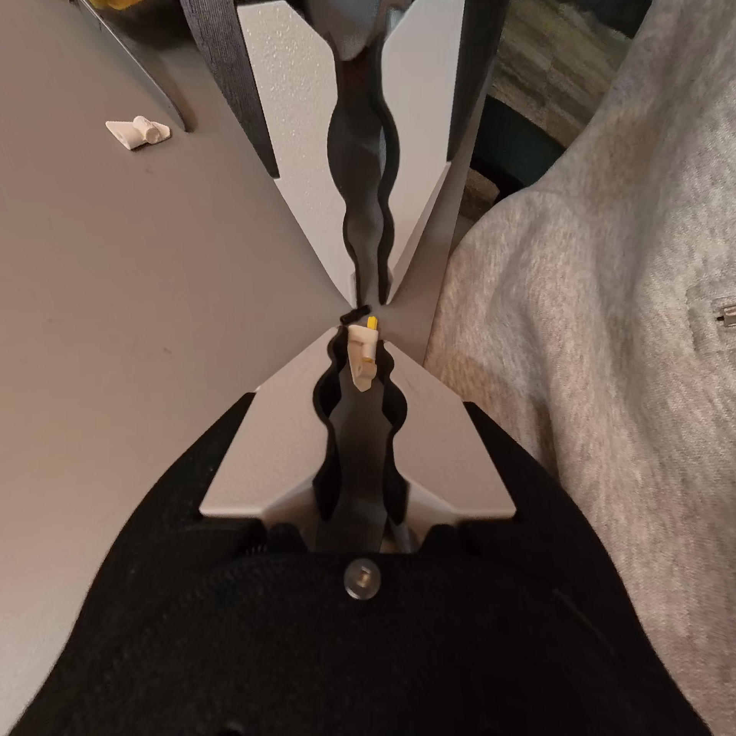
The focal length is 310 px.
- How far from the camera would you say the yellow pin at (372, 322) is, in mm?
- 154 millimeters
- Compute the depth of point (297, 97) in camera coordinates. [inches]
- 3.8 inches
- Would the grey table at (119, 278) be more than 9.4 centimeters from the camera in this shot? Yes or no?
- yes
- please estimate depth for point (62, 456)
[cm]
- 10.7 centimeters
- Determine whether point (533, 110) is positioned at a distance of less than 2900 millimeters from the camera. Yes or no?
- yes
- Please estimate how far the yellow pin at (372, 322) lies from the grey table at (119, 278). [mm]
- 108 millimeters
